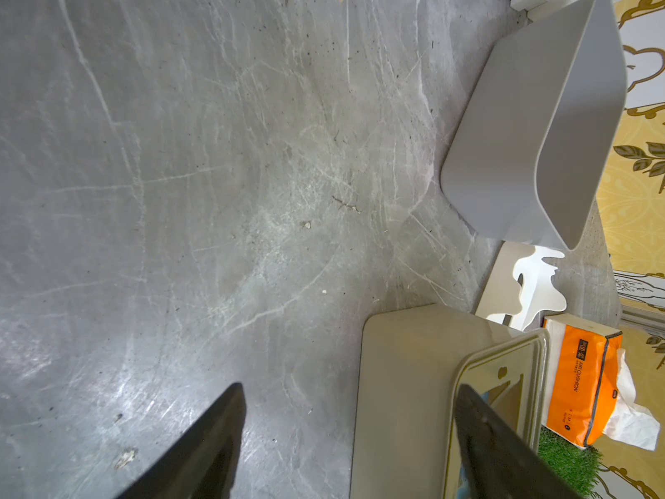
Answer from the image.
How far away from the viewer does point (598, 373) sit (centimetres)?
about 37.2 centimetres
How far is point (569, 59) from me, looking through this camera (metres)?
about 0.196 metres
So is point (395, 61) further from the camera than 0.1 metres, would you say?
yes
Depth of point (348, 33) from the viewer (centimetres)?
about 19.6 centimetres
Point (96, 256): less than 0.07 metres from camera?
no
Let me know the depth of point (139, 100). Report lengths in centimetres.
about 14.4 centimetres
